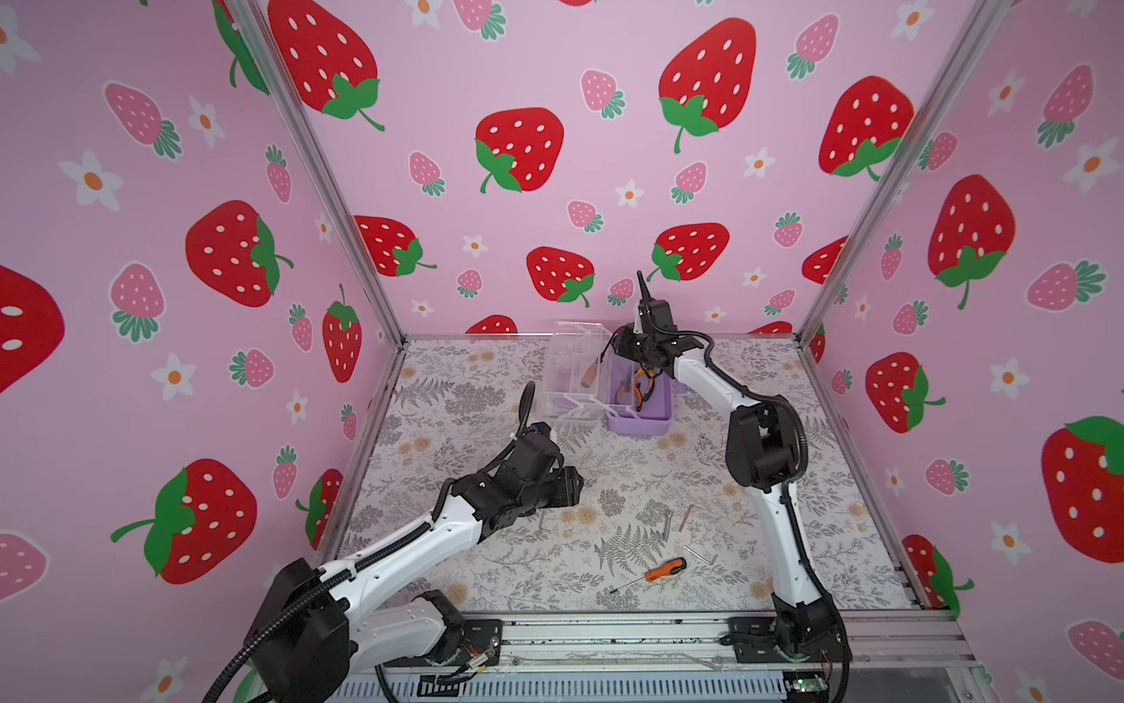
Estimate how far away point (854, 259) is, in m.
1.042
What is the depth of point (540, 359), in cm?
117.6
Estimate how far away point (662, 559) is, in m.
0.849
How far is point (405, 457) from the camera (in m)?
0.999
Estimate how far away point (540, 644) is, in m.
0.767
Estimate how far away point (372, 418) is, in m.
1.123
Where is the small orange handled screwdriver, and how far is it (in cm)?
(680, 563), 82.5 cm
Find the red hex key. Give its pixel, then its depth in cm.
(682, 524), 89.4 cm
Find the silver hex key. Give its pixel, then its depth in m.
(691, 550), 0.857 m
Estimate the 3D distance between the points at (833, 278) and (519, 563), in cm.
103.0
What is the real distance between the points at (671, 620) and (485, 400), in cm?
64.8
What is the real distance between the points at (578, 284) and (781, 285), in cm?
54.4
